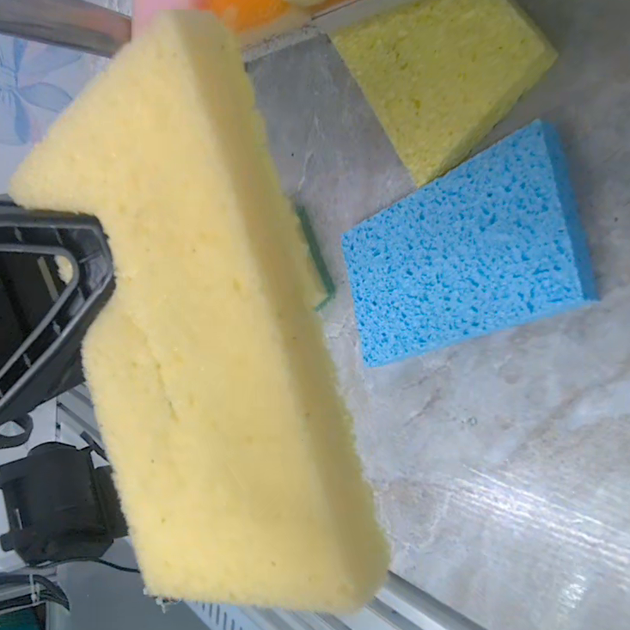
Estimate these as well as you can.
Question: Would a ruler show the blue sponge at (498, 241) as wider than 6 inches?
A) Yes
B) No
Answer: B

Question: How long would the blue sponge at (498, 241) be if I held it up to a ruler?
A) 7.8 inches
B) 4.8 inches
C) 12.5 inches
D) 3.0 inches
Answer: B

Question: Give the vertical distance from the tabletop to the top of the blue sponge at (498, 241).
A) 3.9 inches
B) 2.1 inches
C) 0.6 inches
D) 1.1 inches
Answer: C

